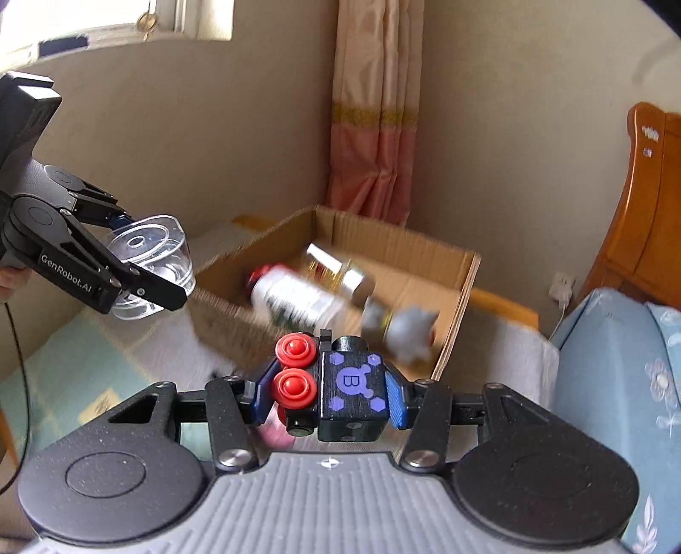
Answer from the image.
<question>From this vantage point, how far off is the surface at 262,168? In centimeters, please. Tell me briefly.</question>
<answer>Roughly 68.9 centimetres.</answer>
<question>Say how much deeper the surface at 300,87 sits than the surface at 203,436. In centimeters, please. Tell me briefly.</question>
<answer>About 41.8 centimetres.</answer>
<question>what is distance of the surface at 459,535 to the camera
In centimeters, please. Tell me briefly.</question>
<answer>3.6 centimetres from the camera.</answer>
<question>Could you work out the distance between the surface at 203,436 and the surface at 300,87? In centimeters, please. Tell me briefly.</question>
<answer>76.1 centimetres or so.</answer>
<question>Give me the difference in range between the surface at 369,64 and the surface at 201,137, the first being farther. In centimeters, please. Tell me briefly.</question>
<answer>About 11.3 centimetres.</answer>
